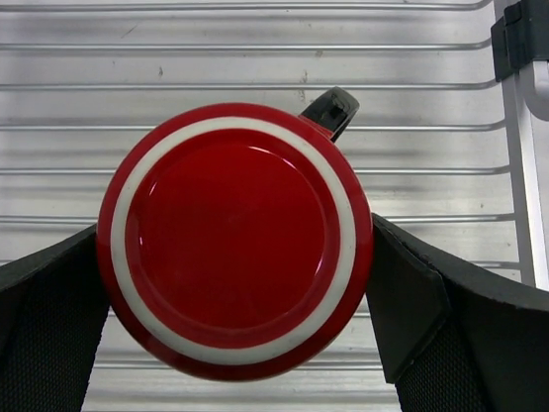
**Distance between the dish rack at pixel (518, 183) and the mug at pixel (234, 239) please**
0.143 metres

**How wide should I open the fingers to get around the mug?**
0.078 metres

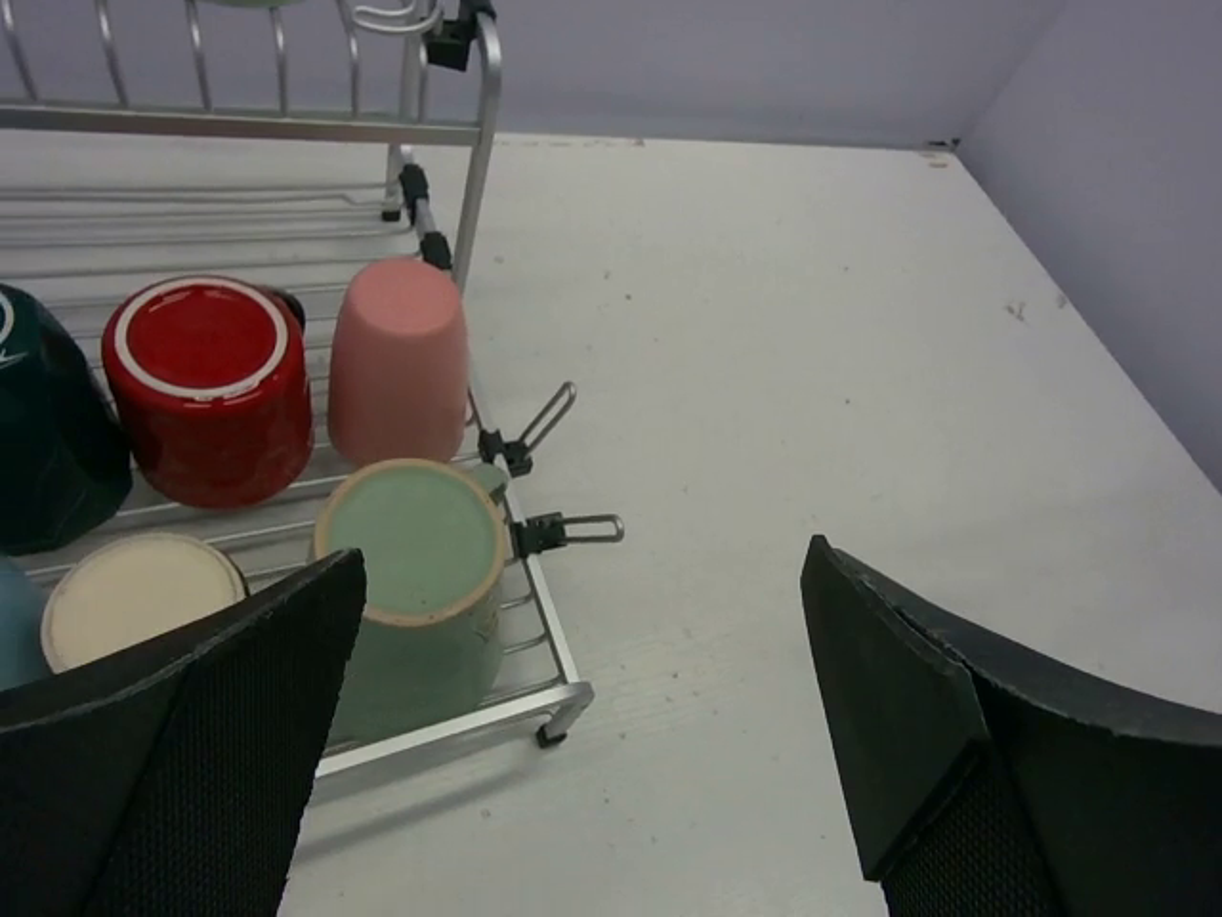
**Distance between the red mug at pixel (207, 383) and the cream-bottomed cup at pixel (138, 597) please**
0.100 metres

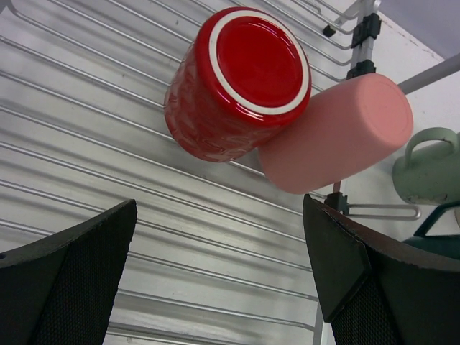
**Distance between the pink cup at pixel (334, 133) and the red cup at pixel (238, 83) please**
0.072 metres

